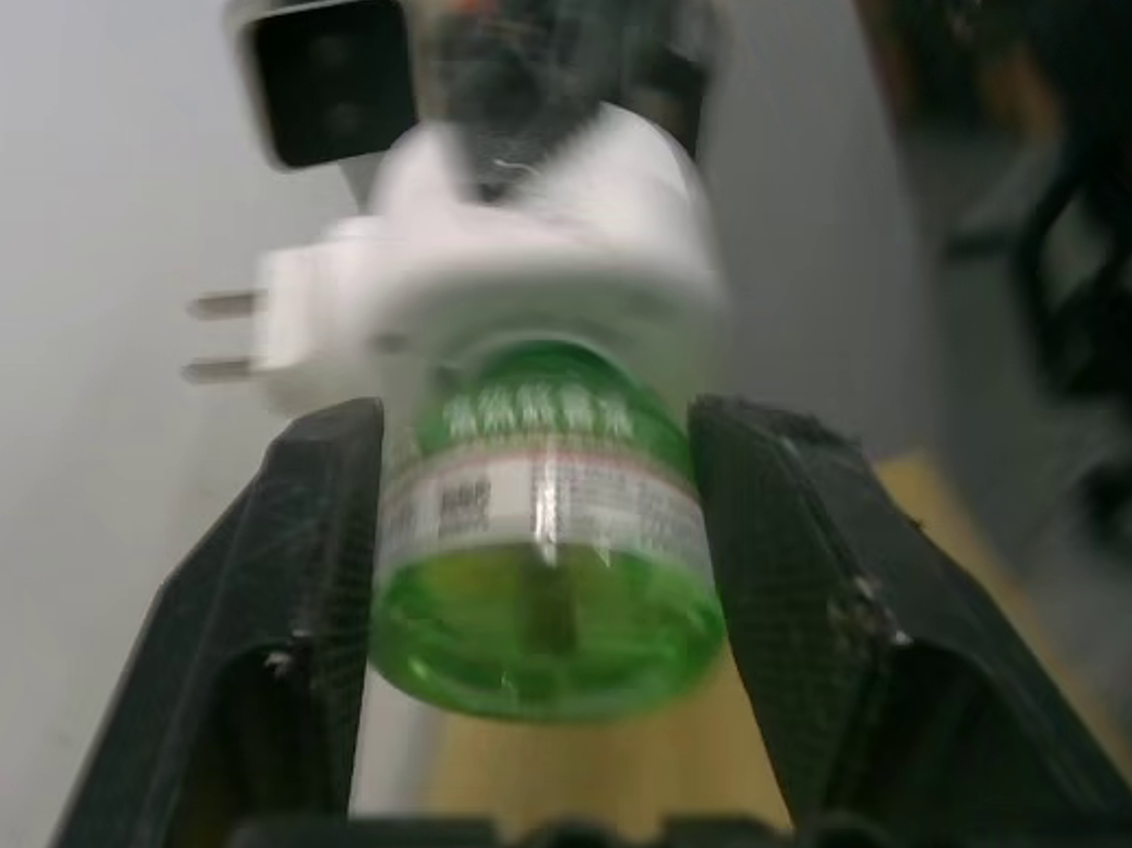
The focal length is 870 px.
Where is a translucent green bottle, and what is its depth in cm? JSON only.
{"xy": [548, 583], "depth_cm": 8.1}
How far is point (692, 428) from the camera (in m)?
0.094
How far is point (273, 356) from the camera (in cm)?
12.5
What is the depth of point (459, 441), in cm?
9.3
